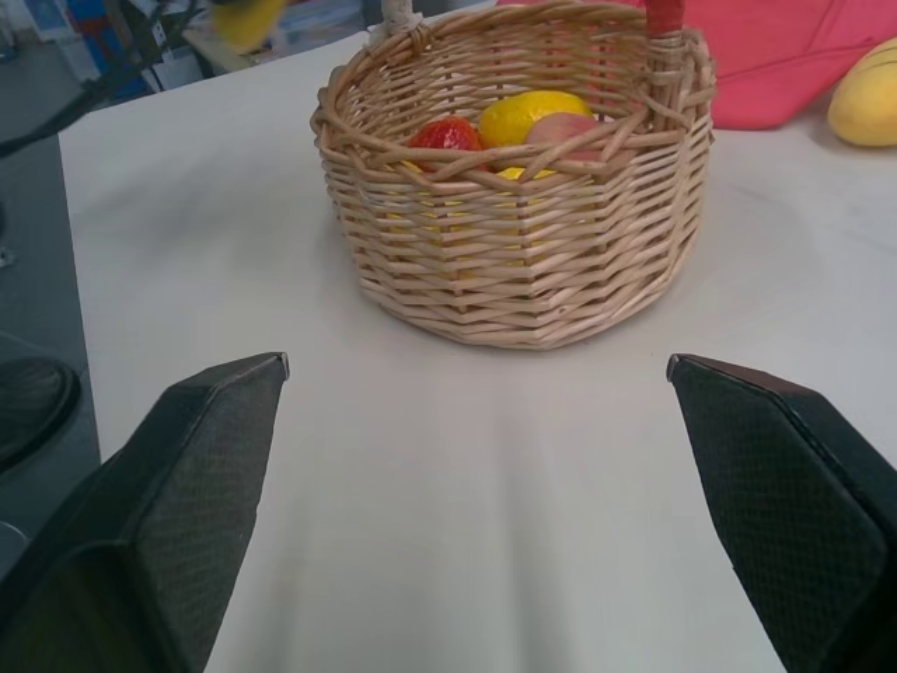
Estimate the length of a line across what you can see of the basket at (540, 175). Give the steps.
Real size ≈ 16.5 cm
Edges: (326, 178), (706, 173)
Size in pixels = sqrt((706 - 326)^2 + (178 - 173)^2) = 380 px
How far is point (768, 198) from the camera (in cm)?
32.7
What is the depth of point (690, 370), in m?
0.096
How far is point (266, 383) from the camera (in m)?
0.092
